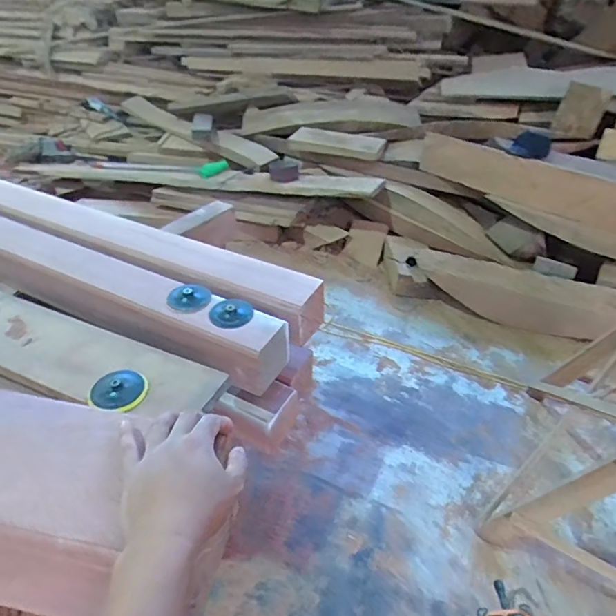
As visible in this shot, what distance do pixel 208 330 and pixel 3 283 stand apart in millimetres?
987

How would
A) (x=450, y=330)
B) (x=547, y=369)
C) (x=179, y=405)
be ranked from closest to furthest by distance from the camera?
1. (x=179, y=405)
2. (x=547, y=369)
3. (x=450, y=330)

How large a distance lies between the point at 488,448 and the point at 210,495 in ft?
6.07

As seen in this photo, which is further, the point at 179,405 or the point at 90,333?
the point at 90,333

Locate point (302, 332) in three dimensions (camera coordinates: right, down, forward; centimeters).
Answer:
(-1.8, 7.7, 152.7)

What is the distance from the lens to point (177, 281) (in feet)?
5.23

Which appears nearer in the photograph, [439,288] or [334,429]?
[334,429]

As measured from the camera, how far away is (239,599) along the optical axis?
1.54 meters

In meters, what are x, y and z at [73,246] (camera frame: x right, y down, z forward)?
(-0.852, -0.225, 1.763)

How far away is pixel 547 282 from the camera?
2.61 metres

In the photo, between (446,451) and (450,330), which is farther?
(450,330)

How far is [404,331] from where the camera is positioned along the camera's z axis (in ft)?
8.84

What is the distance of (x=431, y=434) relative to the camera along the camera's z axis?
208.6 cm

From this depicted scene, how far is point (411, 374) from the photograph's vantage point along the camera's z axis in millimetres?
2421

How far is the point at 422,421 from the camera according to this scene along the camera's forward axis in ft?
7.04

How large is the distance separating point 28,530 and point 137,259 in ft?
4.26

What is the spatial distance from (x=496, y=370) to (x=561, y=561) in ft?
3.07

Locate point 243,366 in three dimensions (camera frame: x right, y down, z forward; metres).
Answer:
(-0.191, 0.173, 1.434)

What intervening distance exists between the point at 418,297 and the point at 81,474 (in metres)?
2.56

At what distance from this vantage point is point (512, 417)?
215.2cm

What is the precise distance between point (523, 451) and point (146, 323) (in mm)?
1557

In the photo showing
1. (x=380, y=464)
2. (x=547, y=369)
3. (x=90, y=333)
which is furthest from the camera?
(x=547, y=369)

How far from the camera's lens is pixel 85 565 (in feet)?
1.40
